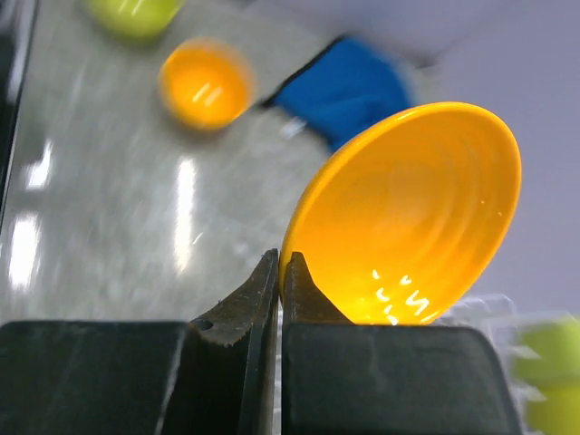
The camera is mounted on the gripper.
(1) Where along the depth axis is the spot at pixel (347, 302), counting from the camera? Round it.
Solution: 19 cm
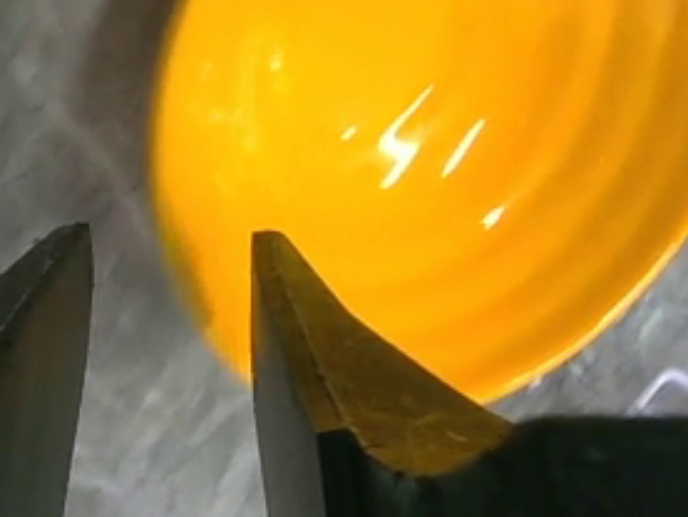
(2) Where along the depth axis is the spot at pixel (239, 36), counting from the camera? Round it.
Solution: 17 cm
